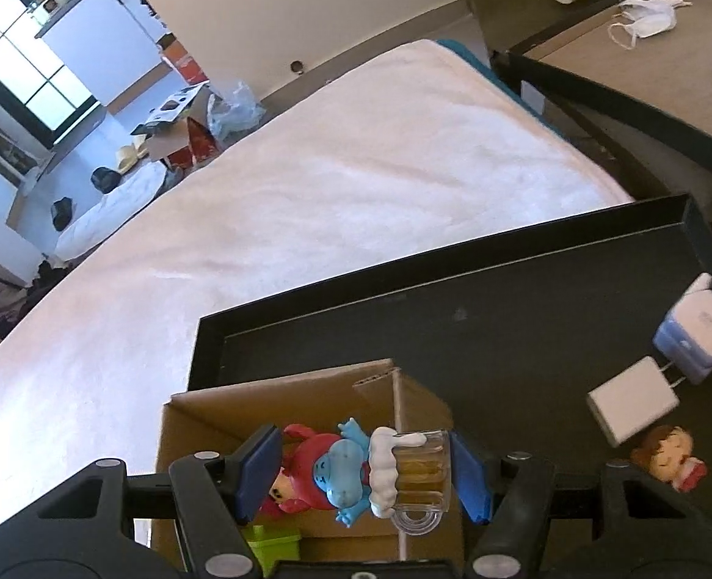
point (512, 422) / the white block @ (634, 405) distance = 7.4 cm
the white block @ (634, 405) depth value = 20.7 cm
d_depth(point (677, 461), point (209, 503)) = 10.6 cm
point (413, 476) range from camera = 11.6 cm
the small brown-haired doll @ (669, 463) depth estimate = 17.8 cm
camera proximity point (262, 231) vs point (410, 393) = point (410, 393)
